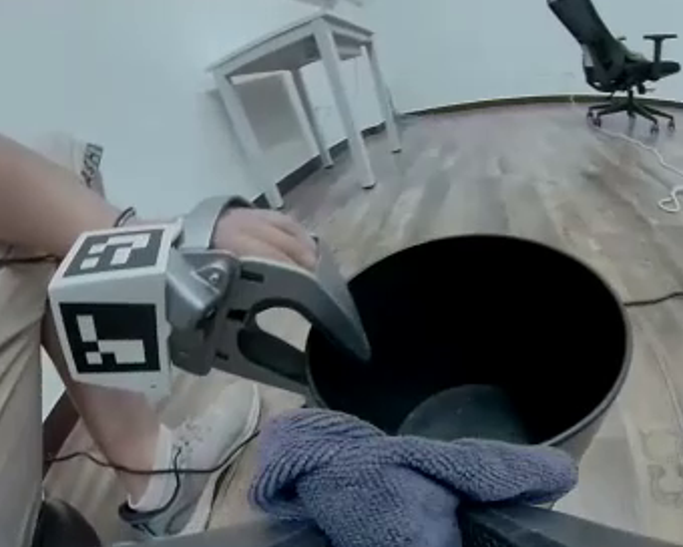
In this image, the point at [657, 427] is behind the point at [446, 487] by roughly 151 mm.
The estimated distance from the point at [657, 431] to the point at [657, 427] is 6 mm.
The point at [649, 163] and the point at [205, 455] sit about 1816 mm from each other.
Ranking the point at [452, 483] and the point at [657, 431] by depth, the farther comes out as the point at [657, 431].
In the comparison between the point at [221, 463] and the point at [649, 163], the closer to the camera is the point at [221, 463].
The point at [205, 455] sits 397 mm from the camera.
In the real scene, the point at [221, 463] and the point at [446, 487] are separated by 461 mm, point to point.
